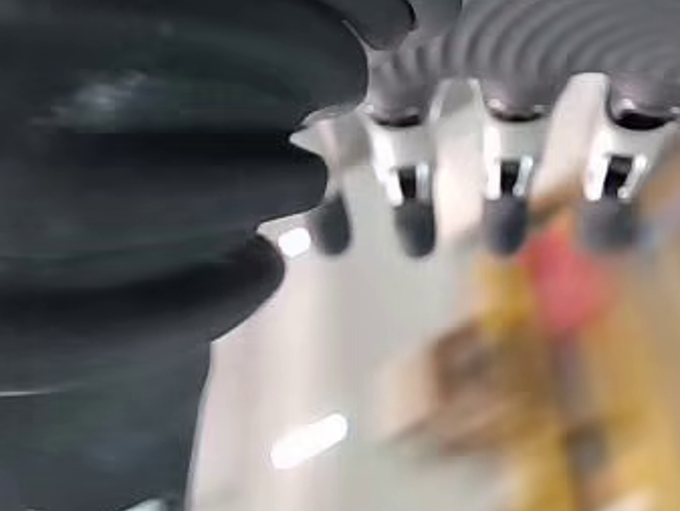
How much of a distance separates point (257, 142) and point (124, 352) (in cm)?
2.9

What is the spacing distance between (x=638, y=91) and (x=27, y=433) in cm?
12.9

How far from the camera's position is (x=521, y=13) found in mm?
105

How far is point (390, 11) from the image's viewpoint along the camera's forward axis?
0.074 meters

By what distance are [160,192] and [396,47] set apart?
0.145ft

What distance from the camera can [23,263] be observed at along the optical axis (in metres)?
0.066

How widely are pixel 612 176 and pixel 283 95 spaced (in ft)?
0.349

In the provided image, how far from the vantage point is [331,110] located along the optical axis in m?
0.087

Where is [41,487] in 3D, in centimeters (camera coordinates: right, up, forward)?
(-4.8, -3.8, 10.2)

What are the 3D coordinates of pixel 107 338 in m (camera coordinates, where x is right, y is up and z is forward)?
(-0.026, -0.010, 0.073)

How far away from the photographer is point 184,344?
0.079 meters

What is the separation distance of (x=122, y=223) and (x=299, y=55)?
25mm

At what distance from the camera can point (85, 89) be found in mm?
53

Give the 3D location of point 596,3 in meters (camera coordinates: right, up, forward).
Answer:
(0.044, 0.043, 0.104)

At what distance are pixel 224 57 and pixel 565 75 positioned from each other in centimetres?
9.1

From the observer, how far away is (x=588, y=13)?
10.7cm

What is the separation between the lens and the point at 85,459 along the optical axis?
0.328 ft

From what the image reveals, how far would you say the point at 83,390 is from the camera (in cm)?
8.5
